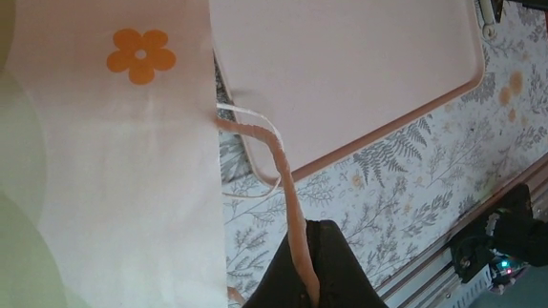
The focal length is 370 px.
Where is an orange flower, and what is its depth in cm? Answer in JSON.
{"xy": [143, 54], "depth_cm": 14.4}
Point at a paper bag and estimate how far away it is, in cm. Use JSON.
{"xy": [113, 238], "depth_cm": 13.3}
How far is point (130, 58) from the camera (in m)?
0.142
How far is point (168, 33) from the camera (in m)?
0.150
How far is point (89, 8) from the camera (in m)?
0.142
